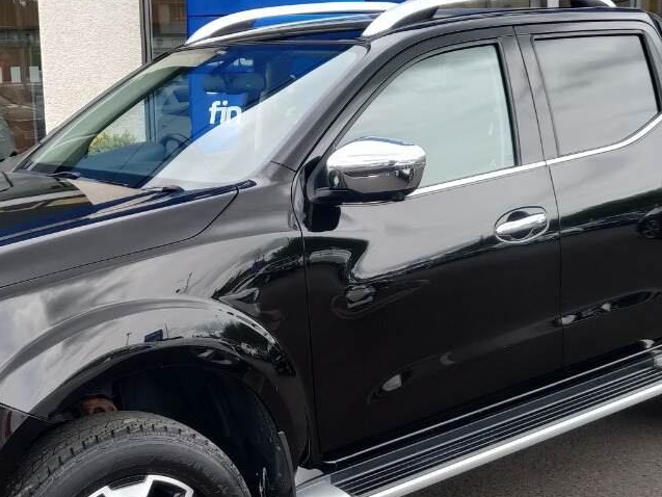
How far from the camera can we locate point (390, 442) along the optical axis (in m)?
3.38

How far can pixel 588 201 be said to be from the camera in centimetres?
377

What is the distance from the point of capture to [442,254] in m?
3.32

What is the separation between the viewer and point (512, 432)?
3.55 metres

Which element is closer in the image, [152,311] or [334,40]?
[152,311]

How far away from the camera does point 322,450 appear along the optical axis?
3.19 metres

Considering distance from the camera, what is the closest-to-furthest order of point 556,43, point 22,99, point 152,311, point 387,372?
point 152,311, point 387,372, point 556,43, point 22,99

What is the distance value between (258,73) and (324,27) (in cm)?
36

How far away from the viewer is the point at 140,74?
14.0 feet

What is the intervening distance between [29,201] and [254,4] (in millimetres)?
4646

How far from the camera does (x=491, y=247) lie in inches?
136

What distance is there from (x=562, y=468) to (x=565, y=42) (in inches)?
67.0

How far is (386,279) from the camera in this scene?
319cm

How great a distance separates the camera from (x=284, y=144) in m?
3.19

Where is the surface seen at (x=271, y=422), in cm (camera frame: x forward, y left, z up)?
(300, 17, -49)

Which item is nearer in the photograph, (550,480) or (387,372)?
(387,372)

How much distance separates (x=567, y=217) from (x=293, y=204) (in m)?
1.10

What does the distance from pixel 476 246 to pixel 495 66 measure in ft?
2.28

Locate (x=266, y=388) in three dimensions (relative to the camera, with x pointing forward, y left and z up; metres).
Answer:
(2.93, 0.18, -0.38)

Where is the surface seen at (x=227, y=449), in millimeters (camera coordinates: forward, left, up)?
(3151, 308, -594)

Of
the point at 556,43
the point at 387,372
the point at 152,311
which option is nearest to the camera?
the point at 152,311

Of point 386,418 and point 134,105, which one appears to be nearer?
point 386,418

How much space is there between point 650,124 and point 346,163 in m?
1.66
